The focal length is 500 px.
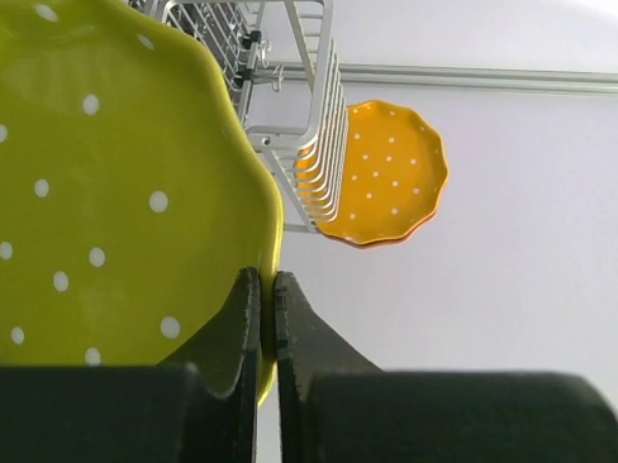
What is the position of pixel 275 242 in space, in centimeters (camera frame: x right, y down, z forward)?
(-1.0, 0.3, 14.5)

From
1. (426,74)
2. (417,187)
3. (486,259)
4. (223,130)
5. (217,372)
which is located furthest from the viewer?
(426,74)

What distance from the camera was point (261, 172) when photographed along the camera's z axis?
15.3cm

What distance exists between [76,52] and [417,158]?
51.9 centimetres

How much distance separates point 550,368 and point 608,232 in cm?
25.3

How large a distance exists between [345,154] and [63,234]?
0.504 metres

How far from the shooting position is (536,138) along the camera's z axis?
3.005 feet

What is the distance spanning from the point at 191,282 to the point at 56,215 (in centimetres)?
6.2

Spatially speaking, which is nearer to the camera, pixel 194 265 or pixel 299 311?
pixel 299 311

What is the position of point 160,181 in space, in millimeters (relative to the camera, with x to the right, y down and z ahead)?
(-53, -18, 171)

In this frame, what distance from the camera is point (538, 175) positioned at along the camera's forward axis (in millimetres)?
901

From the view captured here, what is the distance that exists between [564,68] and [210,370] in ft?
3.291

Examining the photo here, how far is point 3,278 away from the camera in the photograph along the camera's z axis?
0.181 metres

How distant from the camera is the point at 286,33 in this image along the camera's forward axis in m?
0.912

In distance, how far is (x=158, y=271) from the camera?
168mm

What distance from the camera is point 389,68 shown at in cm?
96.6

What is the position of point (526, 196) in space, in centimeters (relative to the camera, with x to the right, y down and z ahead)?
(38.4, -6.2, 89.5)

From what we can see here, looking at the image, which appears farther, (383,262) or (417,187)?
(383,262)

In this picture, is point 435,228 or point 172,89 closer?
point 172,89

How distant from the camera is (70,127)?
0.180 m

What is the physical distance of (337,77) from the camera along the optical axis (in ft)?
1.766

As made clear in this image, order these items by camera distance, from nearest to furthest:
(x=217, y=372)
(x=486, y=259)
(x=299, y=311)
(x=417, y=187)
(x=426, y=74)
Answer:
(x=217, y=372)
(x=299, y=311)
(x=417, y=187)
(x=486, y=259)
(x=426, y=74)

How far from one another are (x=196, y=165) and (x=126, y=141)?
31mm
